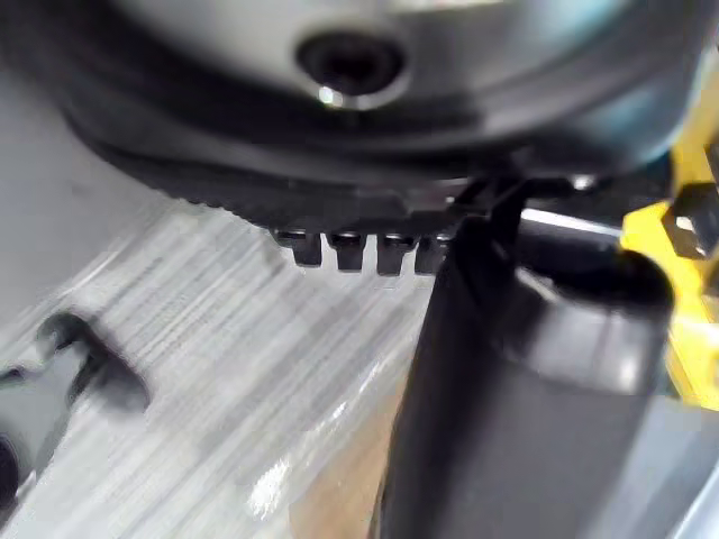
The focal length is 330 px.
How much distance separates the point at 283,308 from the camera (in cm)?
64.2

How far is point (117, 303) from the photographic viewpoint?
537 millimetres

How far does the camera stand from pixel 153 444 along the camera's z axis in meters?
0.597

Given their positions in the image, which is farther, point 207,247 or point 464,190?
point 207,247

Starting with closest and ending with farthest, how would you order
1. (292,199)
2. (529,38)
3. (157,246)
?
(529,38) < (292,199) < (157,246)

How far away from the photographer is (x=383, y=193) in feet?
0.194

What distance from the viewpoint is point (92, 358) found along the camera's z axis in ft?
1.733

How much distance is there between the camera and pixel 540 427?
0.160ft

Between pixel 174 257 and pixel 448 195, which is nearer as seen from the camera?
pixel 448 195

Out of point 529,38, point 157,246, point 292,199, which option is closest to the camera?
point 529,38

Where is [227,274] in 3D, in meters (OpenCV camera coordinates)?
(-0.260, -0.022, 0.594)

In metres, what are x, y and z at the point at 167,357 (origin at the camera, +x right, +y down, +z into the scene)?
(-0.357, 0.121, 0.581)

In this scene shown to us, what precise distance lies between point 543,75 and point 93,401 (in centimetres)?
73.1

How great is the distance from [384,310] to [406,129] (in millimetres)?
684

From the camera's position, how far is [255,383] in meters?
0.648

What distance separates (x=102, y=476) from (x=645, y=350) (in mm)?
799

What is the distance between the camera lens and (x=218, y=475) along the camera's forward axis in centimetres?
65.2

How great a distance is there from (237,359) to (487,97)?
25.96 inches

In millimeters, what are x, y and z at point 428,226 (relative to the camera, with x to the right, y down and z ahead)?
(14, -16, 86)

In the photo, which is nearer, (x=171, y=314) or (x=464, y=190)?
(x=464, y=190)

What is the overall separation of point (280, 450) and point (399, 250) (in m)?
0.694

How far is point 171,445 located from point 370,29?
0.746 m

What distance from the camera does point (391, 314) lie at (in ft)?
2.423
